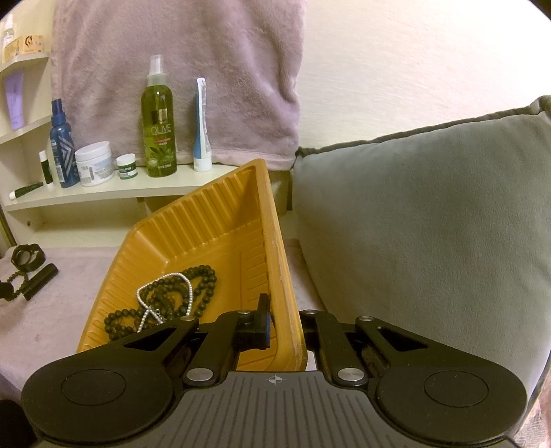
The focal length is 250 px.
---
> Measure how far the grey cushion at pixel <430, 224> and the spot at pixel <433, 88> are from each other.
390 mm.
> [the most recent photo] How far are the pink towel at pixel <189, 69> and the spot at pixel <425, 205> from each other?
346 mm.
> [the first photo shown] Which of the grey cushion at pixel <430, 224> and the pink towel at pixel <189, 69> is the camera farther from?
The pink towel.
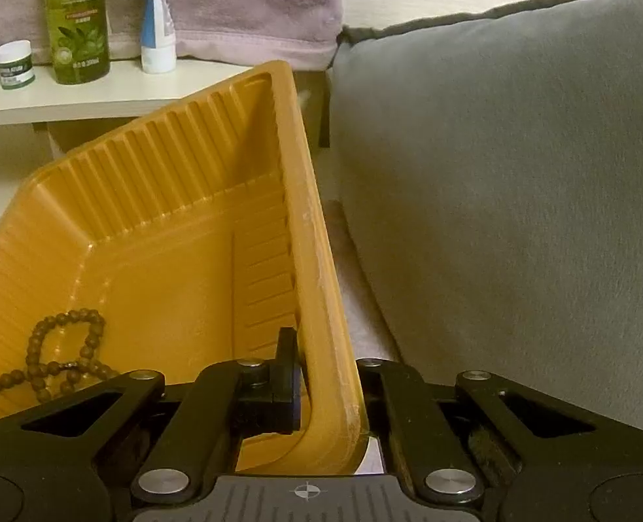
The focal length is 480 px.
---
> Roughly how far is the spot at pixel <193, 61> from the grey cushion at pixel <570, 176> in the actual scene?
303 mm.
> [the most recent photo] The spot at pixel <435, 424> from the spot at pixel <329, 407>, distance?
23 mm.
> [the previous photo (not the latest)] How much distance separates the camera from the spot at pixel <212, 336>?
78 mm.
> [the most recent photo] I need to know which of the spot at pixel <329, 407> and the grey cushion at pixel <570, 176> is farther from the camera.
The grey cushion at pixel <570, 176>.
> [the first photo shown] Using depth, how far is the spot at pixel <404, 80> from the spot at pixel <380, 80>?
53 mm.
